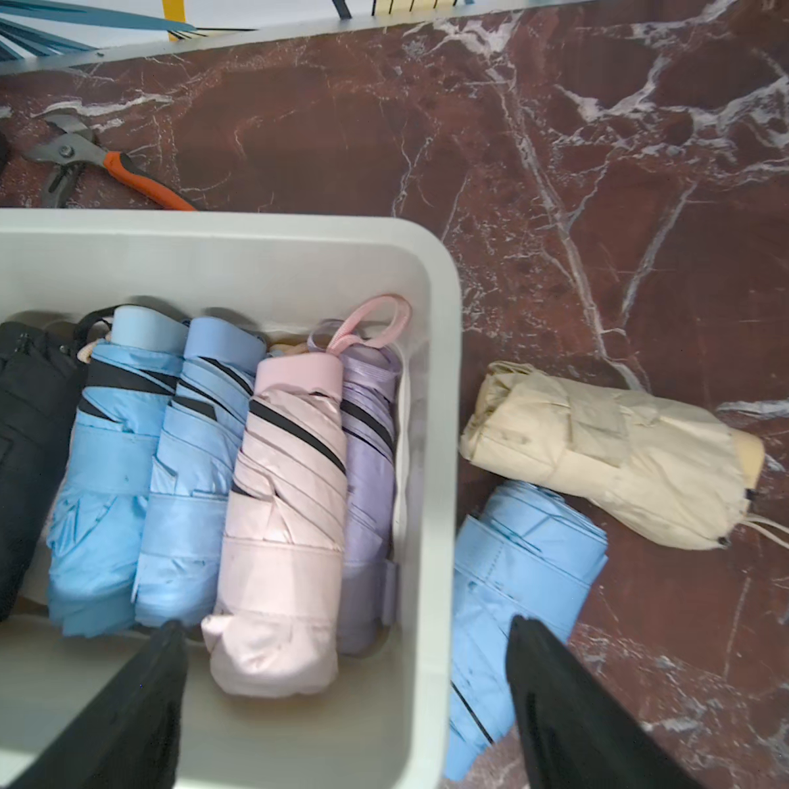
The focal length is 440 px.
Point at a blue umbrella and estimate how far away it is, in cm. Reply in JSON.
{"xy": [134, 368], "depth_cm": 24.5}
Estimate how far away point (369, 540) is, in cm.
24.7
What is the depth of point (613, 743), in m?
0.062
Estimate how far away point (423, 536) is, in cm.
16.4
